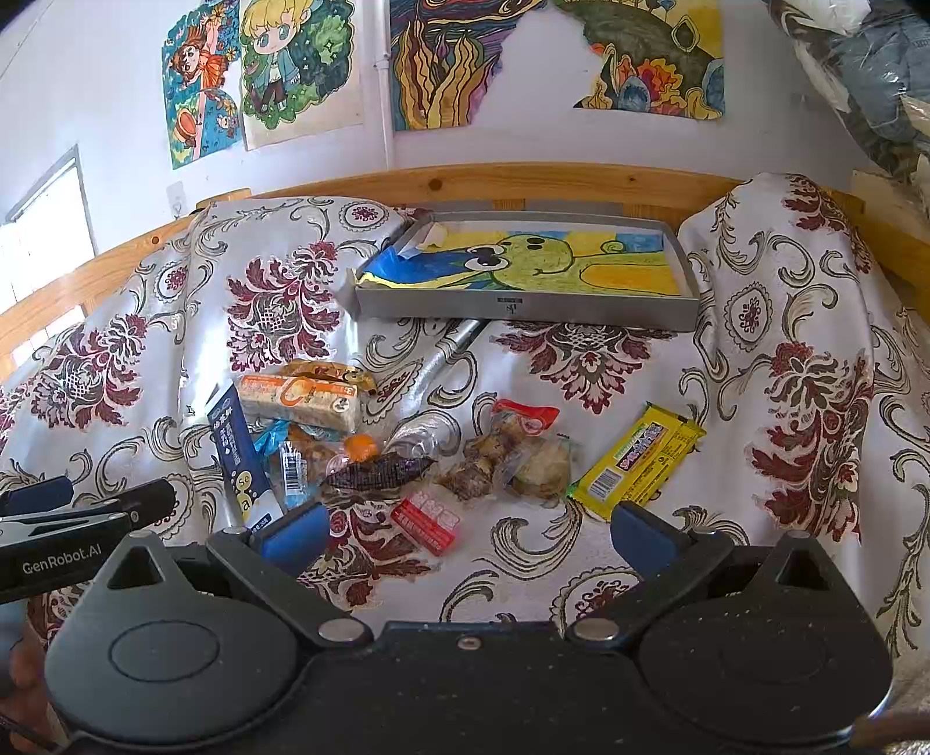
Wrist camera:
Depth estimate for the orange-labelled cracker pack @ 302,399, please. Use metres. 0.367 m
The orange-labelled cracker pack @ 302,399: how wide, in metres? 0.043 m
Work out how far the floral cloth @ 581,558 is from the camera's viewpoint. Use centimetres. 26.4 cm
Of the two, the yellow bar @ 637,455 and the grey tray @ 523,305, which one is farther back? the grey tray
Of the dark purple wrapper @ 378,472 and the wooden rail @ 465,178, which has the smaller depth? the dark purple wrapper
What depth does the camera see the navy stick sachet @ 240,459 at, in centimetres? 32.1 cm
